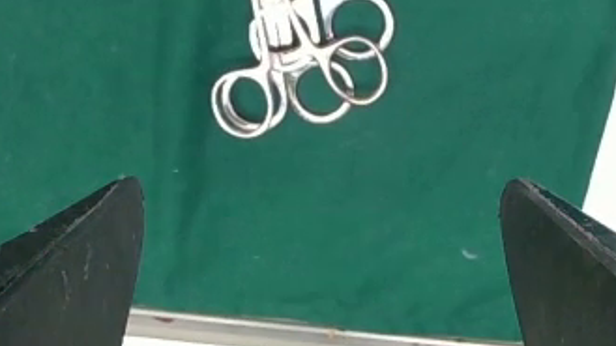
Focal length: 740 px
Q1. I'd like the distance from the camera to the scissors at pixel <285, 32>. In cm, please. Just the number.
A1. 28.8

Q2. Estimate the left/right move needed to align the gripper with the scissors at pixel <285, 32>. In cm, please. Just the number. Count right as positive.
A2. -1.5

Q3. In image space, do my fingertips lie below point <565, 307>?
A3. no

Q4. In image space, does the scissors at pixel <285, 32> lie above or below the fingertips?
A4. above

